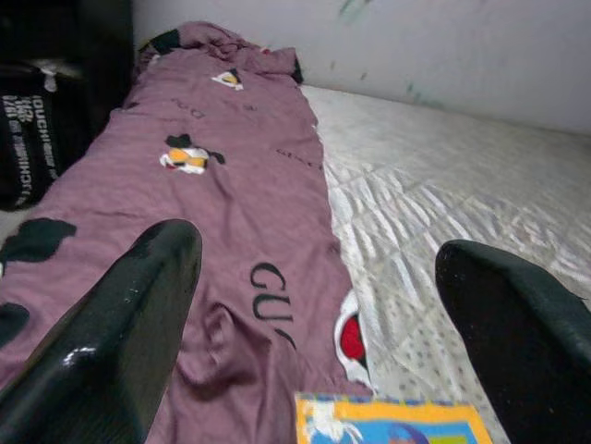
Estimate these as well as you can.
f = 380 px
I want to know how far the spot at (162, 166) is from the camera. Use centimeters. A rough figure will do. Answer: 64 cm
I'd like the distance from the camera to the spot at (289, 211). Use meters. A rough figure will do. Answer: 0.58 m
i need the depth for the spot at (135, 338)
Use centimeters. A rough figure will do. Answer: 6 cm
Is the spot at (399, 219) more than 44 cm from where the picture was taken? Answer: yep
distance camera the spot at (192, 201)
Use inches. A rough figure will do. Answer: 22 in
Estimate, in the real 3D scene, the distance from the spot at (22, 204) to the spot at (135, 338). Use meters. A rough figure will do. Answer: 1.25 m
